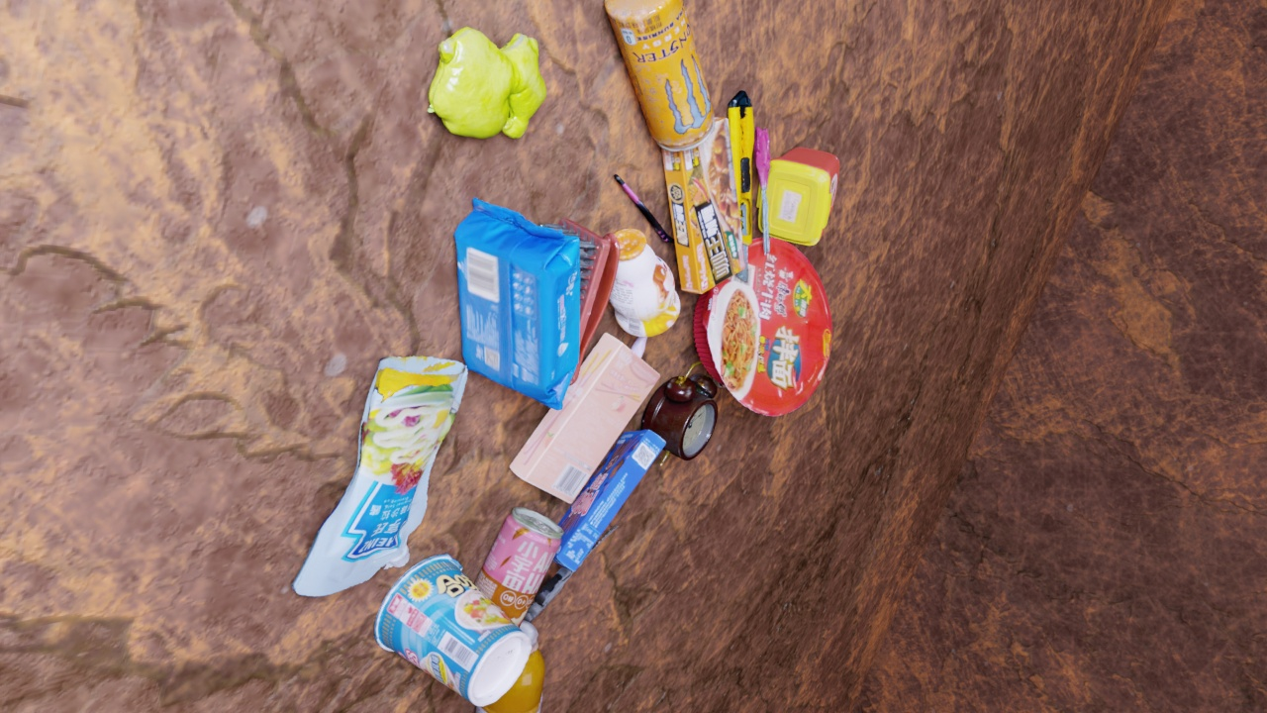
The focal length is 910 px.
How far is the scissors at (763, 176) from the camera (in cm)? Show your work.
Edges: (765, 129), (764, 255)
Actual size across the line of sight ≈ 13.0 cm
Apparent size = sqrt((765 - 764)^2 + (255 - 129)^2) = 126 px
Depth = focal length * actual size / apparent size = 910 * 13.0 / 126 = 93.9 cm
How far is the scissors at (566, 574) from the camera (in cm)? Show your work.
Edges: (612, 525), (525, 621)
Actual size across the line of sight ≈ 14.0 cm
Apparent size = sqrt((612 - 525)^2 + (621 - 525)^2) = 130 px
Depth = focal length * actual size / apparent size = 910 * 14.0 / 130 = 98.0 cm
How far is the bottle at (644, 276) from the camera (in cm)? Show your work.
Edges: (636, 228), (635, 337)
Actual size across the line of sight ≈ 9.9 cm
Apparent size = sqrt((636 - 635)^2 + (337 - 228)^2) = 109 px
Depth = focal length * actual size / apparent size = 910 * 9.9 / 109 = 82.7 cm
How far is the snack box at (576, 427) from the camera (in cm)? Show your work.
Edges: (641, 344), (538, 488)
Actual size across the line of sight ≈ 17.0 cm
Apparent size = sqrt((641 - 538)^2 + (488 - 344)^2) = 177 px
Depth = focal length * actual size / apparent size = 910 * 17.0 / 177 = 87.4 cm
